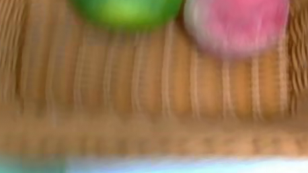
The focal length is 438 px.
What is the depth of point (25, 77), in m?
0.368
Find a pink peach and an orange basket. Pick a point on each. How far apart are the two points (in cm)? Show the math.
Pink peach: pixel (238, 6), depth ≈ 29.6 cm
Orange basket: pixel (1, 13), depth ≈ 35.4 cm
Difference across the image ≈ 17.5 cm
Depth difference = 35.4 - 29.6 = 5.8 cm
Straight-line distance = √(difference across the image² + depth difference²) = √(17.5² + 5.8²) = 18.4 cm
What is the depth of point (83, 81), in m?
0.363
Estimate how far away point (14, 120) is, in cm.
31.7
